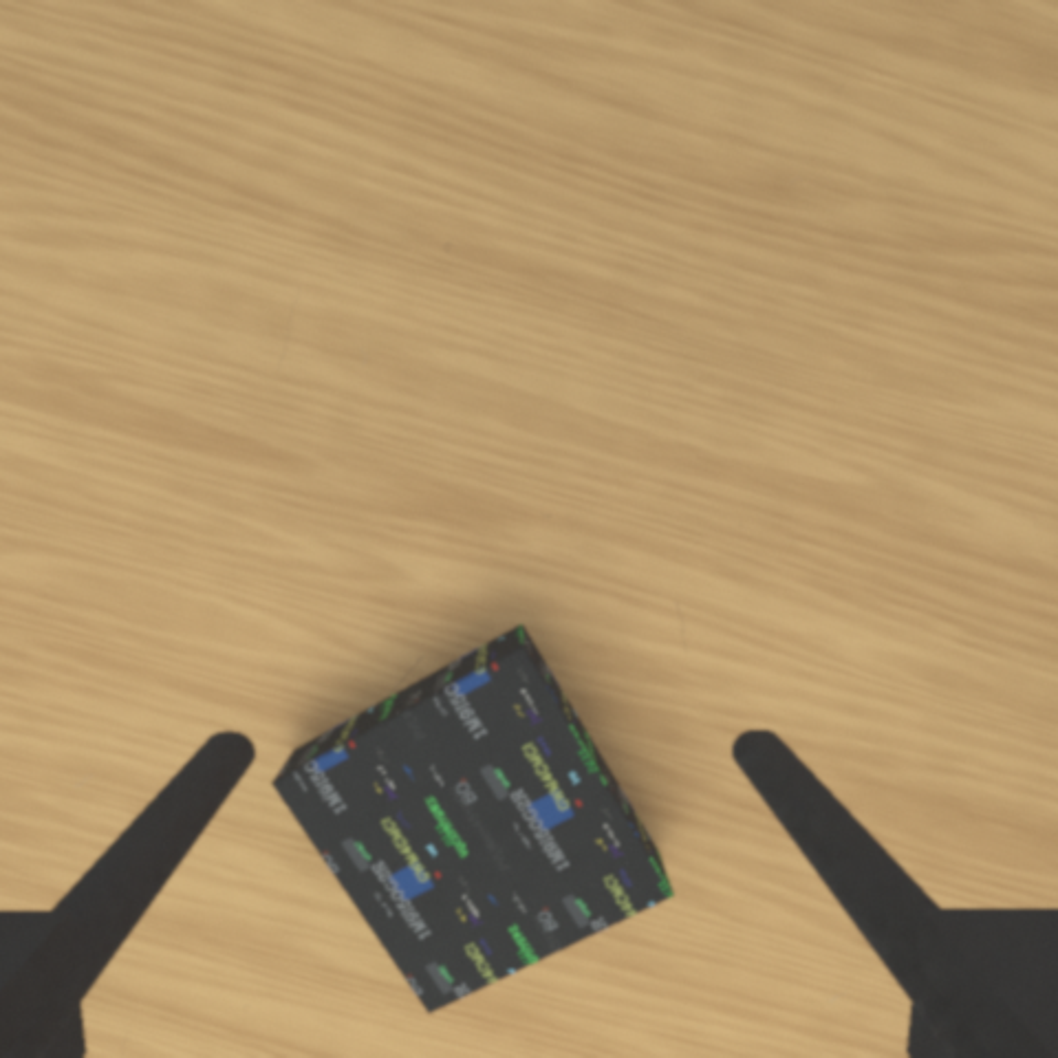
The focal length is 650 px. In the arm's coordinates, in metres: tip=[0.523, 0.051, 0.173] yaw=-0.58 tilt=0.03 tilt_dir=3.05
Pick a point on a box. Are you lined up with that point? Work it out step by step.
Box: pixel (474, 823)
Spot straight below the gripper: (500, 620)
Error right in the image: about -0.008 m
Error up in the image: about -0.066 m
Image right, in the arm's axes = (cos(yaw), sin(yaw)) = (cos(-0.58), sin(-0.58)) = (0.836, -0.548)
Image up, in the arm's axes = (-sin(yaw), cos(yaw)) = (0.548, 0.836)
Move = error right * image right + error up * image up = -0.008 * (0.836, -0.548) + (-0.066) * (0.548, 0.836) = (-0.043, -0.051) m
Target = tip + move = (0.523, 0.051) + (-0.043, -0.051) = (0.480, 0.000) m
Distance to move = sqrt((-0.043)^2 + (-0.051)^2) = 0.067 m
Lined up (within 0.02 m)? 0.067 >= 0.02, so no
